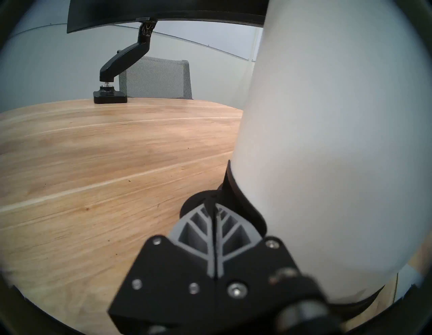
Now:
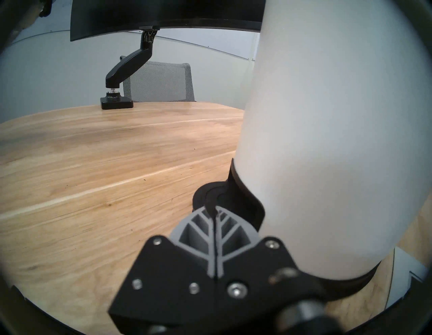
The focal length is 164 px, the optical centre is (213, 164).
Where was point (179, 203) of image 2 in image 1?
[166, 210]
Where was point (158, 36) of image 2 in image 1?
[156, 32]
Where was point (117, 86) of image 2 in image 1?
[112, 80]
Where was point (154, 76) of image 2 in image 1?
[152, 72]
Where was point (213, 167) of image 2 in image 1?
[207, 169]
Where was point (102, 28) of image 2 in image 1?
[99, 19]
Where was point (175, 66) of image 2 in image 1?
[173, 63]
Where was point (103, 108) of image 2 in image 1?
[95, 102]
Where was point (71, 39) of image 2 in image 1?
[68, 31]
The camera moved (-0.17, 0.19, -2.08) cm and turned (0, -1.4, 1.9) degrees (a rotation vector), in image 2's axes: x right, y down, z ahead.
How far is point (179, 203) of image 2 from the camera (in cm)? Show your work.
Match in image 1: (166, 210)
Lens distortion: small
With the camera's turn undone = (166, 210) rotated by (0, 1.4, -1.9) degrees = (172, 211)
Parallax in y = 211 − 203 = 8 px, too small to triangulate
Depth by eye ≈ 16.3 cm
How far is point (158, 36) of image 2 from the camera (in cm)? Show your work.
Match in image 1: (156, 32)
Lens distortion: too large to triangulate
Depth by eye ≈ 148.0 cm
